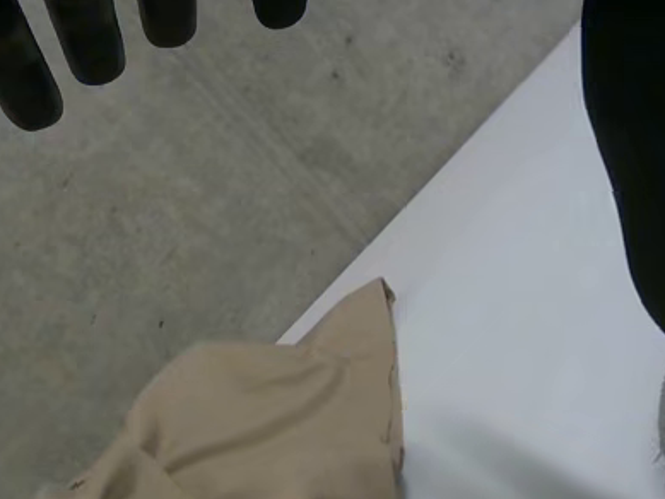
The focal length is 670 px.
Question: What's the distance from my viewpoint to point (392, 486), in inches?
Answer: Close to 13 in.

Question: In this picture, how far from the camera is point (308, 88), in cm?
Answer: It's about 70 cm away.

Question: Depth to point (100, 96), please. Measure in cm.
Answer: Point (100, 96) sits about 63 cm away.

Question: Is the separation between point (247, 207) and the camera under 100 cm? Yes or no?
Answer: Yes.

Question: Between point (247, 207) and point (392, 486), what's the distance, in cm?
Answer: Around 41 cm, point to point.

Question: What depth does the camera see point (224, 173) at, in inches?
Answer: Depth: 27 in.

